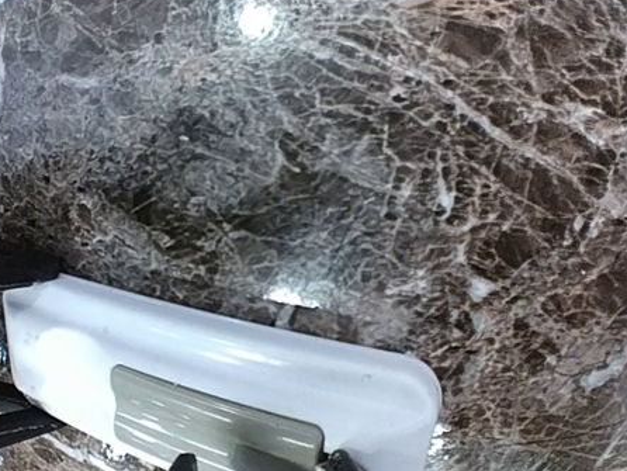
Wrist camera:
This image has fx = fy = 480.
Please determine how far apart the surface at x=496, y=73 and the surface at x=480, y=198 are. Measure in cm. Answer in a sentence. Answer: The straight-line distance between the surface at x=496, y=73 and the surface at x=480, y=198 is 2.6 cm.
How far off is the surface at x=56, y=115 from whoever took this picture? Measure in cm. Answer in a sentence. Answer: Along the camera's viewing axis, the surface at x=56, y=115 is 12.9 cm out.
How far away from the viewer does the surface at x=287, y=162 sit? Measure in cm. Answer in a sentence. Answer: From the lens, the surface at x=287, y=162 is about 11.0 cm away.
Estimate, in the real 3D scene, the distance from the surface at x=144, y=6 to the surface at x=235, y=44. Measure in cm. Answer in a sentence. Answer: From the surface at x=144, y=6 to the surface at x=235, y=44 it is 3.1 cm.
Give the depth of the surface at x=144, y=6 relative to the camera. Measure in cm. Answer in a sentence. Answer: The surface at x=144, y=6 sits 11.3 cm from the camera.
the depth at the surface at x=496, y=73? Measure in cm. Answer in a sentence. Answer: The z-distance from the camera to the surface at x=496, y=73 is 9.2 cm.
